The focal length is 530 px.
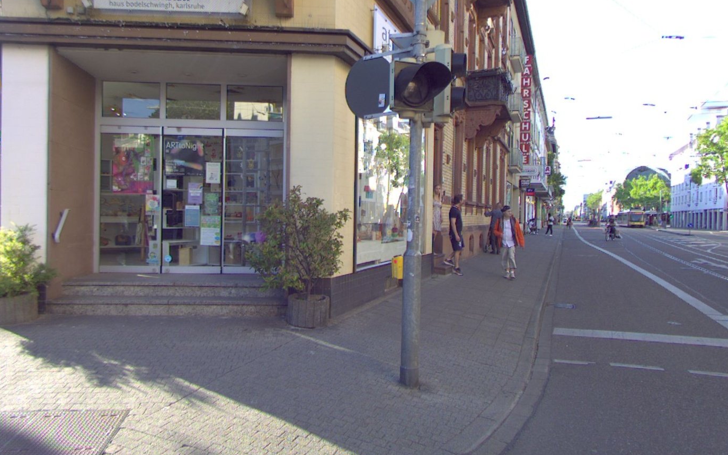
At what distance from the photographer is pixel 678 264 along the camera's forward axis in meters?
17.8

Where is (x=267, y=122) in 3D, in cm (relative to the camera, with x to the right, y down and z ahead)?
(-145, -152, 779)

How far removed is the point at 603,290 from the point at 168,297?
9217 millimetres

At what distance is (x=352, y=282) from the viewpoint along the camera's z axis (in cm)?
720

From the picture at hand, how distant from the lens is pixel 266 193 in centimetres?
793

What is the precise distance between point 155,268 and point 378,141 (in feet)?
19.1

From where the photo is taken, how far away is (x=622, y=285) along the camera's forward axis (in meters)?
12.5

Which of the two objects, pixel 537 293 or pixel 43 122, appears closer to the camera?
pixel 43 122

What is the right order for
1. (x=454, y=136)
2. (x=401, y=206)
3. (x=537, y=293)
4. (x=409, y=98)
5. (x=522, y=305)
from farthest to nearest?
(x=454, y=136) > (x=401, y=206) > (x=537, y=293) > (x=522, y=305) > (x=409, y=98)

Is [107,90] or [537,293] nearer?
[107,90]

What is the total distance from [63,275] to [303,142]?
11.4ft

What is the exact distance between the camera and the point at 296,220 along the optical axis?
658 centimetres

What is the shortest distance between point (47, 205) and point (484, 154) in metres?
16.5

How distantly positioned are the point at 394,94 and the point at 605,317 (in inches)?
238

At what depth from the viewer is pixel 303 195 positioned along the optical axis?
6.57 metres

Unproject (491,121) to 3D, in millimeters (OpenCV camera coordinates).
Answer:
(3821, -3072, 16127)

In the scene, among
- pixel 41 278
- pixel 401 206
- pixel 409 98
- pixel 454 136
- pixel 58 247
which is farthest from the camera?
pixel 454 136

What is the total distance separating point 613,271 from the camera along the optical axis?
50.6 ft

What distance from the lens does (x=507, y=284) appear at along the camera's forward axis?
11.0 m

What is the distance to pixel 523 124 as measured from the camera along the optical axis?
32793 millimetres

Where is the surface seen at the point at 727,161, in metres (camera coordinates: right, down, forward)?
(46.70, -8.20, 71.98)

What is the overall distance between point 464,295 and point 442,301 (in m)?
0.87

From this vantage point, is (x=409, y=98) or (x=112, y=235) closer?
(x=409, y=98)
